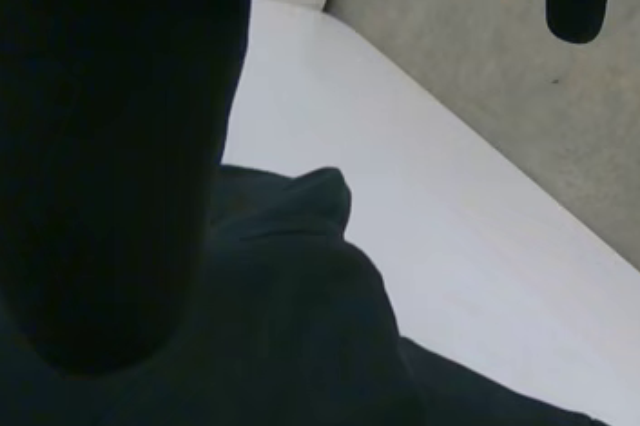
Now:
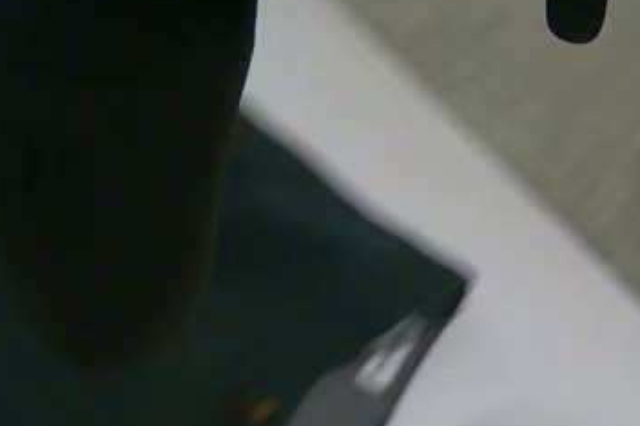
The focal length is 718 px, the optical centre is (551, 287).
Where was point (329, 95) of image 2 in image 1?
[406, 158]
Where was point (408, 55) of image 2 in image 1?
[478, 114]
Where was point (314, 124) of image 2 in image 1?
[395, 187]
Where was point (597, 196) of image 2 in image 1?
out of view
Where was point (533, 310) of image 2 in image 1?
[628, 365]
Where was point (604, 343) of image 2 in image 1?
out of view
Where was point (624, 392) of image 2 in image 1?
out of view
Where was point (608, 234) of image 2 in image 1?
out of view
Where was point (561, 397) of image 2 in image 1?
out of view
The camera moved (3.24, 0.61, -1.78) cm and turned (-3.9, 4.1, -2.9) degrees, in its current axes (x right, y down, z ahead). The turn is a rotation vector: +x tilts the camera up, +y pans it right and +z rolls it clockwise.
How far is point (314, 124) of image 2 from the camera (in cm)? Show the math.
Same point in image 1: (395, 187)
Lens distortion: small
Without the rotation = (395, 187) rotated by (3.9, -4.1, 2.9) degrees = (345, 125)
Disparity in x = 345 - 314 = 31 px
Pixels from centre = 345 - 551 = -206 px
Depth = (focal length × move right - pixels from centre × move ahead) / disparity = (718 × 3.24 - (-206) × (-1.78)) / 31 = (2326.32 - 366.68) / 31 = 1959.64 / 31 = 63.2 cm
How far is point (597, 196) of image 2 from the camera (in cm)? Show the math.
Same point in image 1: out of view, so can't triangulate
Depth ≈ 70.3 cm
